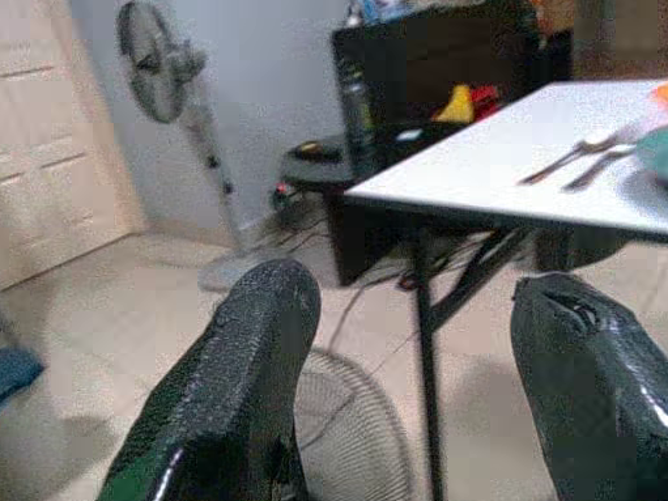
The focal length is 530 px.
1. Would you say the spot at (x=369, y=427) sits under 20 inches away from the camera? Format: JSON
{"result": false}
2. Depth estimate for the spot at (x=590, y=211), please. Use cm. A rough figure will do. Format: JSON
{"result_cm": 52}
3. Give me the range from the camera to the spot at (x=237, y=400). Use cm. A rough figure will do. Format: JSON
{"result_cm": 6}
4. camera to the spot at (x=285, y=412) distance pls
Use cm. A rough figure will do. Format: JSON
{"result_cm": 8}
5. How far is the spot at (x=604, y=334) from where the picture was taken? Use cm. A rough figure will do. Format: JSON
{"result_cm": 7}
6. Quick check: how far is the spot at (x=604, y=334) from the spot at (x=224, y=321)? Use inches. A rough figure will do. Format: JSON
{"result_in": 2}
